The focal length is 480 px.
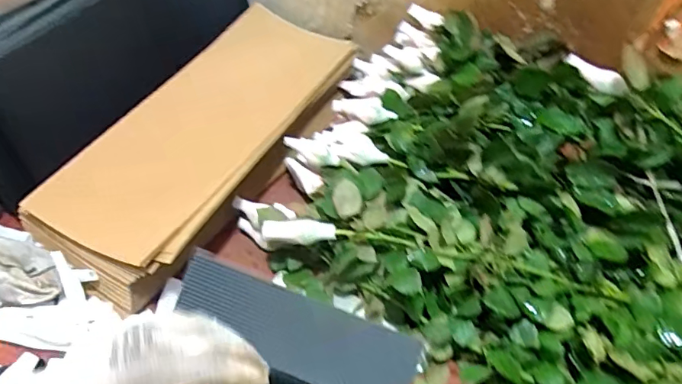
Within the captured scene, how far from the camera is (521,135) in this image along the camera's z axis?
2.308 feet

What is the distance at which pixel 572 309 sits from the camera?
56.4 cm

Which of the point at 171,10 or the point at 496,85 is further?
the point at 171,10

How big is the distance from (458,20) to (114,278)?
0.633 m

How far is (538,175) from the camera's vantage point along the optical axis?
66.2cm

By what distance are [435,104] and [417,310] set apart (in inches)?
12.97

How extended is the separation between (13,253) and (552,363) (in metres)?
0.672

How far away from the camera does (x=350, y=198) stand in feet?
1.936

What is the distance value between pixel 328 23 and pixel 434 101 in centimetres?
29.4

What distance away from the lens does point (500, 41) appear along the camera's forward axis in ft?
2.610

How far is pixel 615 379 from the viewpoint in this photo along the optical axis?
0.532m

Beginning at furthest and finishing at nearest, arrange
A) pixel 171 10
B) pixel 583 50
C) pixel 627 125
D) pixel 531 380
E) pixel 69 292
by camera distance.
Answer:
pixel 171 10 → pixel 583 50 → pixel 627 125 → pixel 69 292 → pixel 531 380

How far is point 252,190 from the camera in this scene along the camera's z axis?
73.9cm

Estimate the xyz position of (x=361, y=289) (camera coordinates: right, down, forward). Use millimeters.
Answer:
(25, 123, 615)

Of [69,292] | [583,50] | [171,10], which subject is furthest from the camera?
[171,10]

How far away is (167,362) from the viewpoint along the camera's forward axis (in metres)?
0.291

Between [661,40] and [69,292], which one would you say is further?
[661,40]

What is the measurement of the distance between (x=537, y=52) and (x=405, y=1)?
24.7cm

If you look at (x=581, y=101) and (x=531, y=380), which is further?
(x=581, y=101)

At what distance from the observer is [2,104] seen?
1.984 feet

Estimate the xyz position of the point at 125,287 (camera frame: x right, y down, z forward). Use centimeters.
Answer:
(-27.6, 12.2, 60.6)

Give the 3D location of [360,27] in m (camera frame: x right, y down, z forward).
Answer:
(0.036, -0.314, 0.915)

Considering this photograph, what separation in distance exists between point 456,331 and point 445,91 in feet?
1.191
